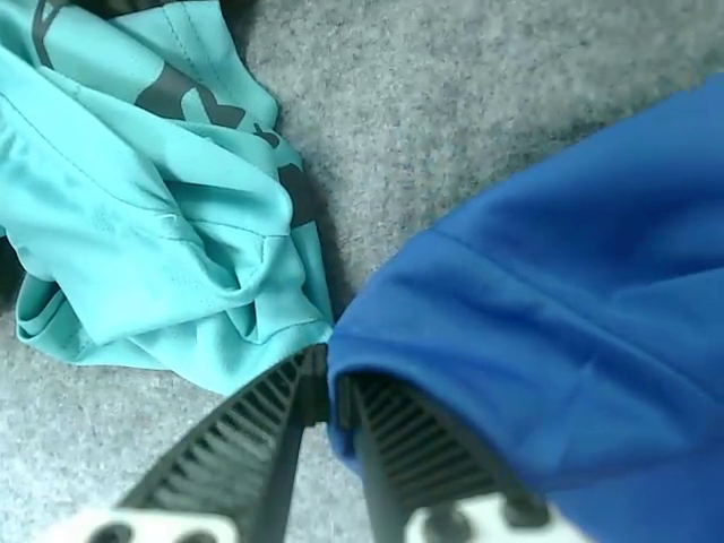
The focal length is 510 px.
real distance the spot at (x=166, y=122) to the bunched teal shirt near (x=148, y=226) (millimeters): 32
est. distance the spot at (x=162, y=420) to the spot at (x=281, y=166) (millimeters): 118
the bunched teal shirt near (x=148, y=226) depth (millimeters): 149
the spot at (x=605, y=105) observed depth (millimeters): 160
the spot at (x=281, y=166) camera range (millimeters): 170
